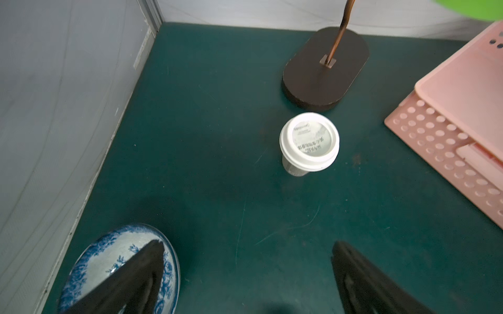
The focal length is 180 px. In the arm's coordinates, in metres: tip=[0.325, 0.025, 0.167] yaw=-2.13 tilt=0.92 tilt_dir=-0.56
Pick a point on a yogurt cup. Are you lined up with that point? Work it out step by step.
Yogurt cup: at (310, 140)
Going straight down, the gripper lands at: (249, 246)
Offset right in the picture ≈ 0.076 m
Offset up in the picture ≈ 0.111 m
Picture right, in the arm's axes = (cos(yaw), sin(yaw)) = (cos(-2.13), sin(-2.13)) = (-0.531, -0.848)
Picture up, in the arm's axes = (-sin(yaw), cos(yaw)) = (0.848, -0.531)
Move = offset right · picture right + offset up · picture up = 0.076 · (-0.531, -0.848) + 0.111 · (0.848, -0.531) = (0.054, -0.123) m
New position = tip + move = (0.325, 0.025) + (0.054, -0.123) = (0.379, -0.098) m
Length of the move = √(0.054² + (-0.123)²) = 0.134 m
Lined up (within 0.02 m)? 0.134 ≥ 0.02, so no
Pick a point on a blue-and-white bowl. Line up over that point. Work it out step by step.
Blue-and-white bowl: at (105, 255)
Going straight down, the gripper lands at: (249, 246)
Offset right in the picture ≈ -0.168 m
Offset up in the picture ≈ -0.009 m
Picture right, in the arm's axes = (cos(yaw), sin(yaw)) = (cos(-2.13), sin(-2.13)) = (-0.531, -0.848)
Picture up, in the arm's axes = (-sin(yaw), cos(yaw)) = (0.848, -0.531)
Move = offset right · picture right + offset up · picture up = -0.168 · (-0.531, -0.848) + (-0.009) · (0.848, -0.531) = (0.082, 0.147) m
New position = tip + move = (0.325, 0.025) + (0.082, 0.147) = (0.407, 0.172) m
Length of the move = √(0.082² + 0.147²) = 0.168 m
Already lined up (within 0.02 m)? 0.168 ≥ 0.02, so no
